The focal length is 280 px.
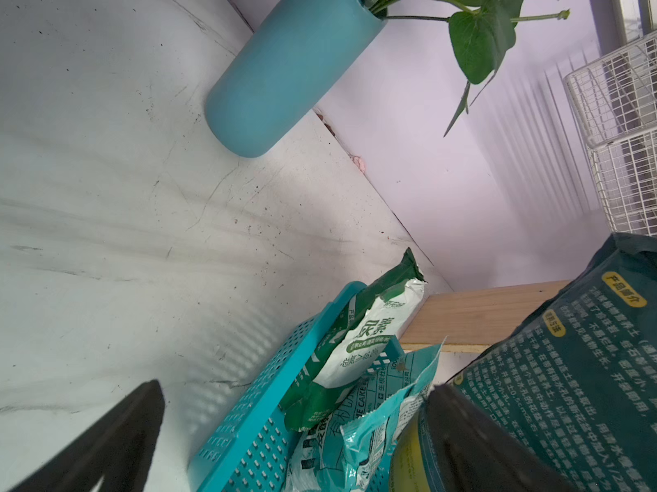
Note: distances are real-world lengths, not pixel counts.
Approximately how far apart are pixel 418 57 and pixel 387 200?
0.26 metres

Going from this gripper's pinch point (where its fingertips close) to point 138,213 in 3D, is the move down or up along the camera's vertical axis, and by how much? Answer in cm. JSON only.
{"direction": "up", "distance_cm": 7.9}

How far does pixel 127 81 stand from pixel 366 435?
38.5cm

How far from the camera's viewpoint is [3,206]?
18.5cm

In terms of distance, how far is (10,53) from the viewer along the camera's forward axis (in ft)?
0.67

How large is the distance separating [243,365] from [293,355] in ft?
0.35

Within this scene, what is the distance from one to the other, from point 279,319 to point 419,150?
0.38 m

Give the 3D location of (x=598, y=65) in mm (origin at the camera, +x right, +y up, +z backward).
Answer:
(322, 205, -369)

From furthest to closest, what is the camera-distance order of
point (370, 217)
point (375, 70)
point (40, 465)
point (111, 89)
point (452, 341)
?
point (370, 217) → point (452, 341) → point (375, 70) → point (111, 89) → point (40, 465)

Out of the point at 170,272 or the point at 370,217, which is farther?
the point at 370,217

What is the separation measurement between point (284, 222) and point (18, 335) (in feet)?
0.94

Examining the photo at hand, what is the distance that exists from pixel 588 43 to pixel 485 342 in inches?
15.28

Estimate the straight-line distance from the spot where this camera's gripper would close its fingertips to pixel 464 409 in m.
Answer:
0.05

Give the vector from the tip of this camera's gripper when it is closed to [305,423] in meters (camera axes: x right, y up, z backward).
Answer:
(-0.015, -0.120, -0.188)

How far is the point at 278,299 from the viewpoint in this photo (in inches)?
14.13

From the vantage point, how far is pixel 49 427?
7.20 inches

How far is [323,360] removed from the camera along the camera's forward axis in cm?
24.5

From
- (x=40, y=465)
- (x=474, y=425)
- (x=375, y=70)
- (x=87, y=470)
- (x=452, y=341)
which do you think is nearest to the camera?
(x=87, y=470)

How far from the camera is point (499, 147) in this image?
19.16 inches

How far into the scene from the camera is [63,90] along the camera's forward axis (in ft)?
0.75

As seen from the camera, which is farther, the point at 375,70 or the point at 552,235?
the point at 552,235

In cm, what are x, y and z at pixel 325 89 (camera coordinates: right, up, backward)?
(-0.5, 15.1, -28.4)

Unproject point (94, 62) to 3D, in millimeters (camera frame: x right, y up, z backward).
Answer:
(-234, 172, -251)

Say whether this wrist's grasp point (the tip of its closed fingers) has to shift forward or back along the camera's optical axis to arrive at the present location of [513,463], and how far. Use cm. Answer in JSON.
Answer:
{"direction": "back", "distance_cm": 2.5}

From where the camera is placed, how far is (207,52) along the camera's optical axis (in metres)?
0.35

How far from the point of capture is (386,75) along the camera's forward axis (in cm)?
44.3

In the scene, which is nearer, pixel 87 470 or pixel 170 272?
pixel 87 470
